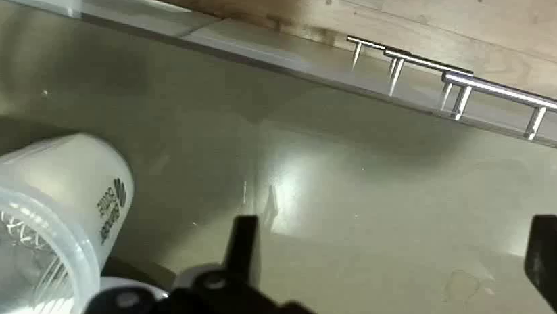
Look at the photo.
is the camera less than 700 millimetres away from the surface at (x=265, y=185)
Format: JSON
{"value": true}
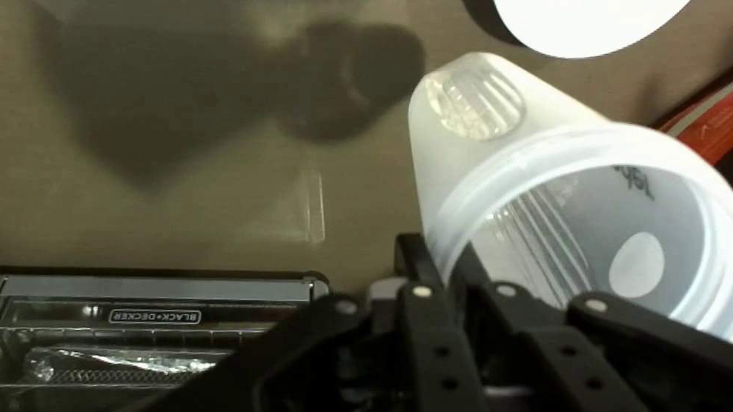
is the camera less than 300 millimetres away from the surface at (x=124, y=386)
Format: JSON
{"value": false}
